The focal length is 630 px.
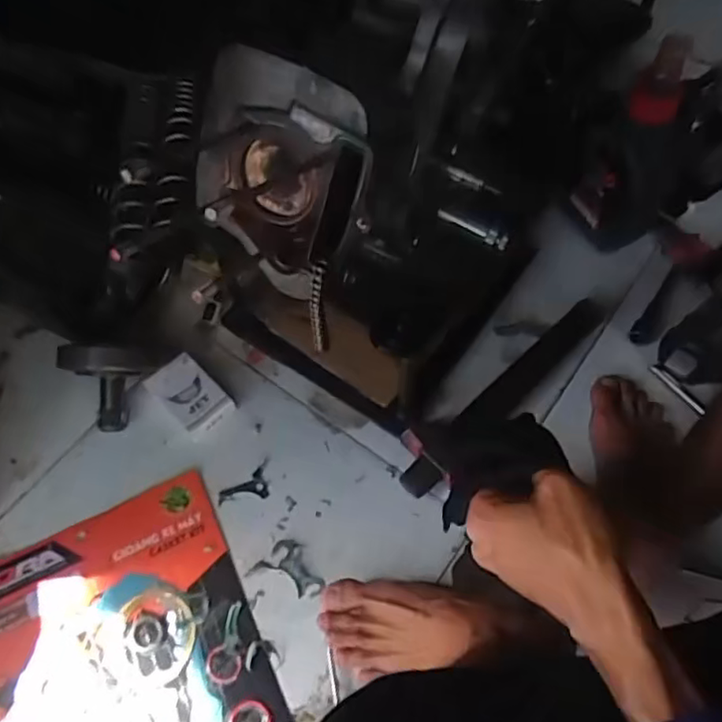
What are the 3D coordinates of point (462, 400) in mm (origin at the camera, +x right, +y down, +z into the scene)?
(114, 45, 708)

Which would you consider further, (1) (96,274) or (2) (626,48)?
(2) (626,48)

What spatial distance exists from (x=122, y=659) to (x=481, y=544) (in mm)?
410

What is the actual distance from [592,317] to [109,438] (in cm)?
56.2

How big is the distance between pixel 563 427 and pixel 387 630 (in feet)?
0.966

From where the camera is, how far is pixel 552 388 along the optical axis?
0.715 metres

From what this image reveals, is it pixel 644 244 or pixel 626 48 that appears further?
pixel 626 48

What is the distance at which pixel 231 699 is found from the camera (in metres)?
0.567

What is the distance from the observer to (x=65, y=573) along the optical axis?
2.047 feet

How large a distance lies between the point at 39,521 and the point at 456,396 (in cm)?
46.0

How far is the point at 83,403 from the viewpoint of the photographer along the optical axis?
0.701m

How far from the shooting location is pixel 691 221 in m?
0.833

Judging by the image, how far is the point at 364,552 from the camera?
25.00 inches

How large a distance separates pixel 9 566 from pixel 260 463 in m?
0.265

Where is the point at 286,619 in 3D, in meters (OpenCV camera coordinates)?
(-0.071, 0.246, 0.601)

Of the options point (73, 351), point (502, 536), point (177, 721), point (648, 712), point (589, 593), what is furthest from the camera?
point (73, 351)

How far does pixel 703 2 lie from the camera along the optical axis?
1.042 metres

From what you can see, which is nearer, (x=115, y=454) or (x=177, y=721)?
(x=177, y=721)

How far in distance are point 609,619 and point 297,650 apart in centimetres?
36.2

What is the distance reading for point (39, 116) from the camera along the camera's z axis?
2.278 ft

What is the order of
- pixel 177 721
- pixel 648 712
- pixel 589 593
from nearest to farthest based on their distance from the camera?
pixel 648 712 → pixel 589 593 → pixel 177 721

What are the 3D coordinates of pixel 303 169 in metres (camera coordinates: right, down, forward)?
(-0.035, -0.116, 0.382)

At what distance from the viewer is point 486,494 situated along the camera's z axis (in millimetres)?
373
